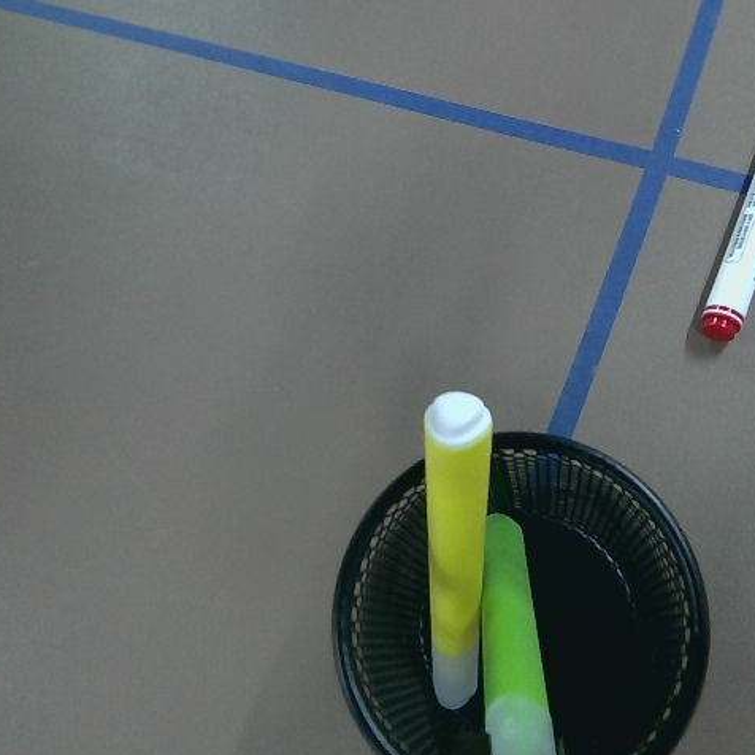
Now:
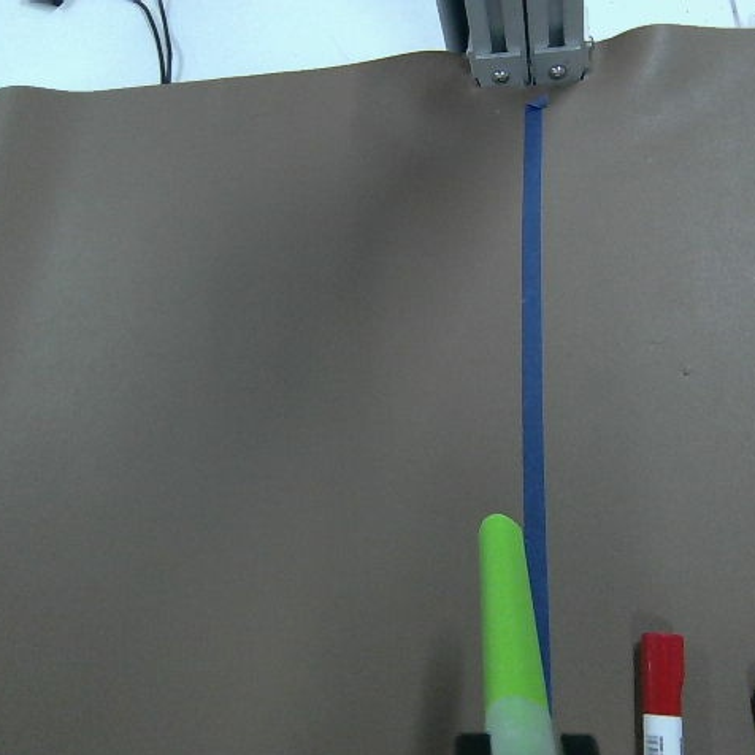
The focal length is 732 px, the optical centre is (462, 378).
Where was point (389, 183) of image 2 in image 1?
out of view
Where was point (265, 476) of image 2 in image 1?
out of view
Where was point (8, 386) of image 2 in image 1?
out of view
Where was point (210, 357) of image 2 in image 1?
out of view
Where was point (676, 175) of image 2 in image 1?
out of view
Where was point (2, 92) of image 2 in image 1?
out of view
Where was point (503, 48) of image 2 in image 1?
out of view
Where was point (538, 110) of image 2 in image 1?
out of view
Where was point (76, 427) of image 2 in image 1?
out of view
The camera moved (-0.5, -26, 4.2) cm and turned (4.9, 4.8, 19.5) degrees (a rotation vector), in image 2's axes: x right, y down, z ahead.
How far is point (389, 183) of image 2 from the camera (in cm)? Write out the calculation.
Same point in image 1: out of view, so can't triangulate
Depth by eye: about 42.2 cm
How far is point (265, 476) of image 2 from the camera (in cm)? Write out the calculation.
Same point in image 1: out of view, so can't triangulate
Depth by eye: about 36.4 cm
